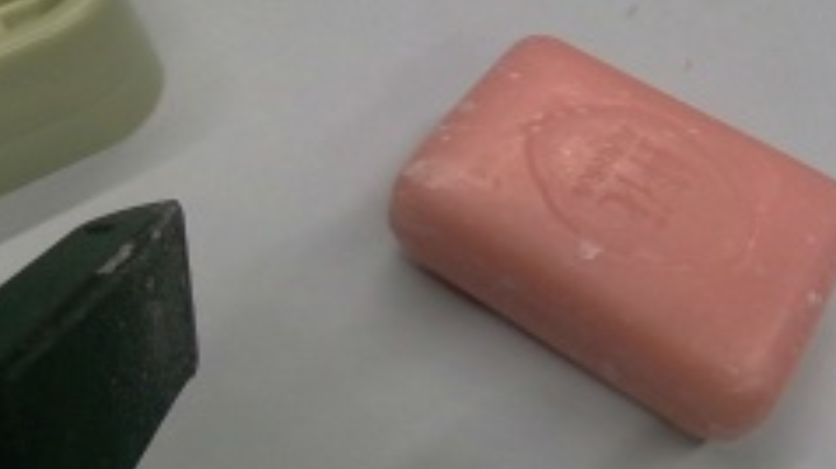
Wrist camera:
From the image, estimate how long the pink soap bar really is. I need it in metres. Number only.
0.073
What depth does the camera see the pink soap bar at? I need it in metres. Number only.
0.131
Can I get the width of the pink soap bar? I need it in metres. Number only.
0.052
